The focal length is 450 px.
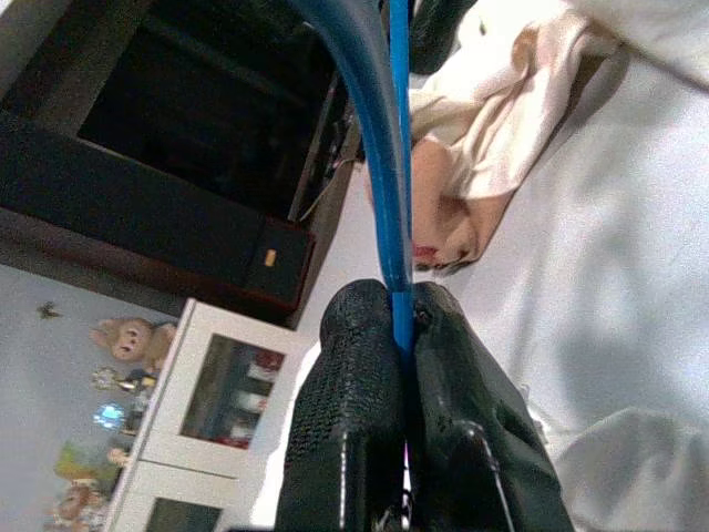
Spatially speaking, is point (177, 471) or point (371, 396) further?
point (177, 471)

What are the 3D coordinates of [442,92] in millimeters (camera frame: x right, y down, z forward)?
(57, -116, 304)

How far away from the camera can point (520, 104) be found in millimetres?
297

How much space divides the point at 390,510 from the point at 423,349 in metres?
0.023

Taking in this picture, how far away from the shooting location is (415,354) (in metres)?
0.073

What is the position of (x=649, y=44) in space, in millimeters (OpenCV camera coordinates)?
(133, -100, 204)

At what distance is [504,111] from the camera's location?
305 millimetres

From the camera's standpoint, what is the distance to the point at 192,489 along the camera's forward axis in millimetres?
1017

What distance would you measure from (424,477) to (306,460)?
1.6cm

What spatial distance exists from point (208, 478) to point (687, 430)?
3.598ft

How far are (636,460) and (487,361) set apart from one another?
10.7 centimetres

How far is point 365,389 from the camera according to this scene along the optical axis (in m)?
0.062

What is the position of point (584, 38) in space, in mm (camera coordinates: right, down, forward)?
(123, -124, 245)

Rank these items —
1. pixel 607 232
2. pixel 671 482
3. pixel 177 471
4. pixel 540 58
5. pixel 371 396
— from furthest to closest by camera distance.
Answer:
pixel 177 471 > pixel 540 58 > pixel 607 232 > pixel 671 482 > pixel 371 396

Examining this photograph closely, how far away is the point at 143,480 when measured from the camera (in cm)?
98.5

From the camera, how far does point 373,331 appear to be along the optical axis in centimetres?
7.3

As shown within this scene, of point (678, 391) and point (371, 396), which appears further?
point (678, 391)

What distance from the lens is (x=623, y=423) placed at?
14.8 cm

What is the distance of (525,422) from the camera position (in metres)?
0.063

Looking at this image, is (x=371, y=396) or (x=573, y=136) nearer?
(x=371, y=396)

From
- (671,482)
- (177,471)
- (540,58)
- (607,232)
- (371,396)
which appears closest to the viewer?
(371,396)

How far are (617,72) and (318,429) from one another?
0.255m

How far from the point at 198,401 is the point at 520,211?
100.9 centimetres
